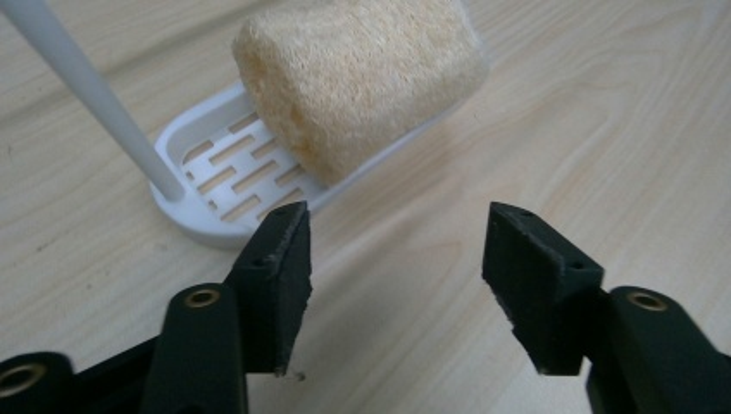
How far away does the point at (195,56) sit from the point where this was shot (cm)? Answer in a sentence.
The camera sees the point at (195,56) at a depth of 19.4 cm.

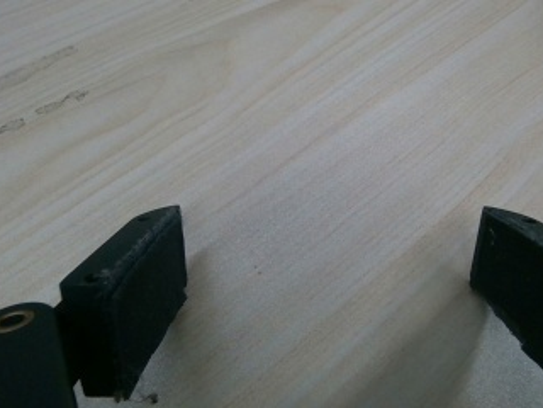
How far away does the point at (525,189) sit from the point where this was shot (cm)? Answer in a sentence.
The camera sees the point at (525,189) at a depth of 11.3 cm.

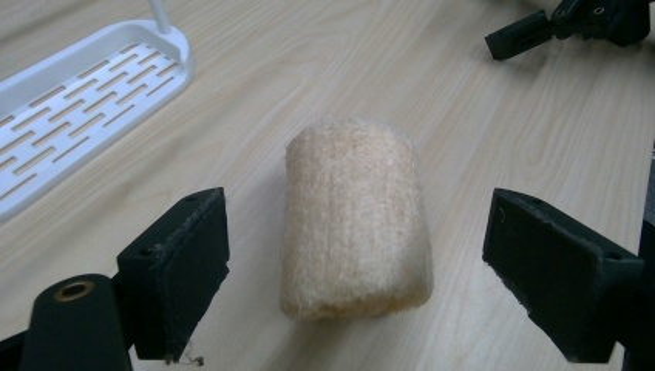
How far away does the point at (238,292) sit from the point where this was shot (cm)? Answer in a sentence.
The camera sees the point at (238,292) at a depth of 16.0 cm.

